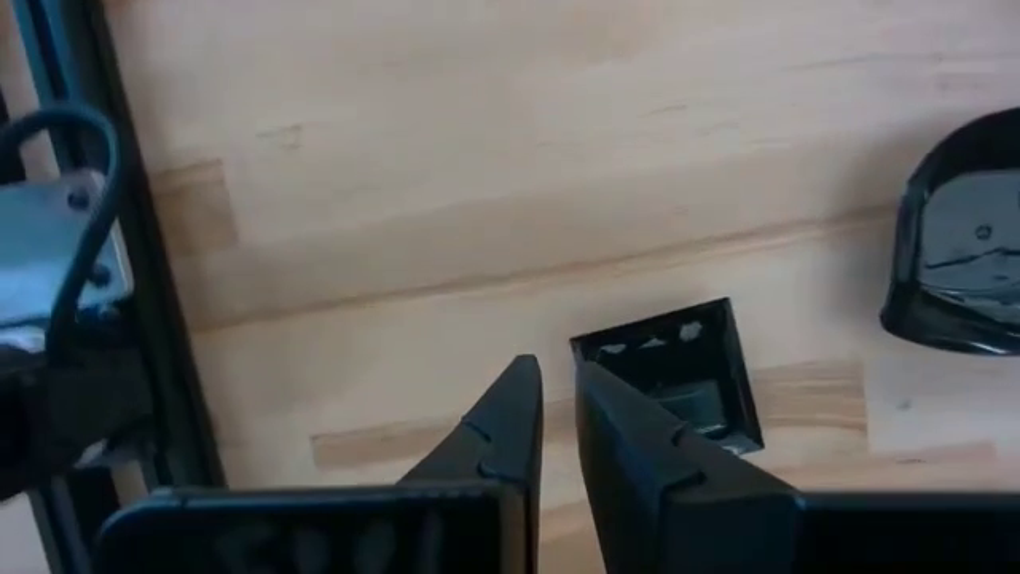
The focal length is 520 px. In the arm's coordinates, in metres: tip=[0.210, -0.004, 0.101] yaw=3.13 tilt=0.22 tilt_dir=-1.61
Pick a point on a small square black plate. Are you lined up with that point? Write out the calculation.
Small square black plate: pixel (674, 353)
Where the gripper would land: (538, 304)
Offset right in the image ≈ 0.053 m
Offset up in the image ≈ -0.016 m
Image right, in the arm's axes = (cos(yaw), sin(yaw)) = (cos(3.13), sin(3.13)) = (-1.000, 0.012)
Image up, in the arm's axes = (-sin(yaw), cos(yaw)) = (-0.012, -1.000)
Move = offset right * image right + offset up * image up = 0.053 * (-1.000, 0.012) + (-0.016) * (-0.012, -1.000) = (-0.053, 0.017) m
Target = tip + move = (0.210, -0.004) + (-0.053, 0.017) = (0.157, 0.013) m
Length of the move = sqrt((-0.053)^2 + 0.017^2) = 0.056 m
Lined up (within 0.02 m)? 0.056 >= 0.02, so no
